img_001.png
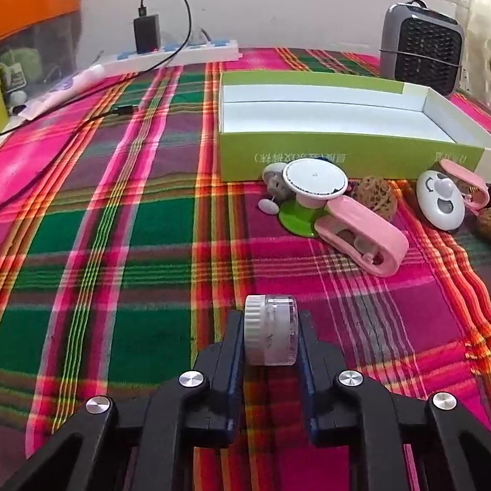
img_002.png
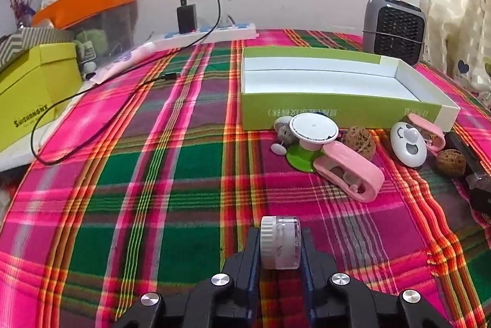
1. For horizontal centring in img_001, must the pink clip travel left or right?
left
